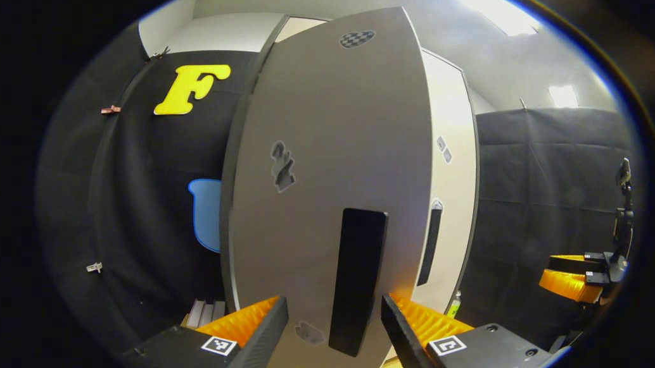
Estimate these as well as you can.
Looking at this photo, what's the depth of the spot at x=179, y=179?
A: 538.2 cm
B: 61.6 cm
C: 126.9 cm
D: 261.3 cm
B
Is the camera closer to the spot at x=185, y=264 than to the spot at x=503, y=246?
A: Yes
B: No
A
Does the gap between the lens and the spot at x=181, y=222 exceed 100 cm?
A: No
B: Yes
A
